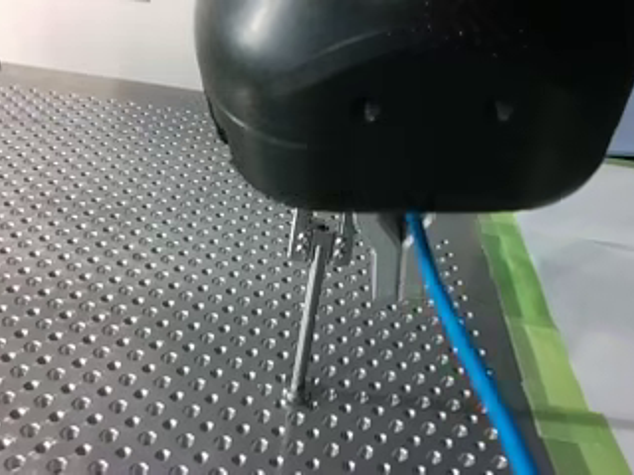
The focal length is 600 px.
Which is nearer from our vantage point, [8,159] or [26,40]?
[8,159]

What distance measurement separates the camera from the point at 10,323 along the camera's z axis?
392 mm

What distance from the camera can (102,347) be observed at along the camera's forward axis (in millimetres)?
380

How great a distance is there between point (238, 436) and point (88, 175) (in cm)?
30.9

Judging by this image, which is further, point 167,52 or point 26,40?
point 167,52

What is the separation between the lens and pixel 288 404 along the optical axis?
1.183 ft

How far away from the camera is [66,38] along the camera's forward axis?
3.561 ft

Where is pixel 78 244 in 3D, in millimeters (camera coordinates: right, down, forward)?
(-177, 5, 461)

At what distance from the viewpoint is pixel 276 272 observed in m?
0.470

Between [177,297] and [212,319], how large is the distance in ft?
0.102

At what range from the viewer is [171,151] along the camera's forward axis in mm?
605

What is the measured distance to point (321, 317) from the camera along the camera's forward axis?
0.429 meters

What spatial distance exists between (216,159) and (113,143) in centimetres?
9.9

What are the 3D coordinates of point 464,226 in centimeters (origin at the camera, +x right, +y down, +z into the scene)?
(14.0, -1.0, 56.4)

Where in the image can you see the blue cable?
[462, 347]

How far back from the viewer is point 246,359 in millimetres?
387

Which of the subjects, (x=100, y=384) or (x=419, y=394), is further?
(x=419, y=394)

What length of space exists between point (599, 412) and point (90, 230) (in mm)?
392

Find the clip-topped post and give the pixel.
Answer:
(310, 317)
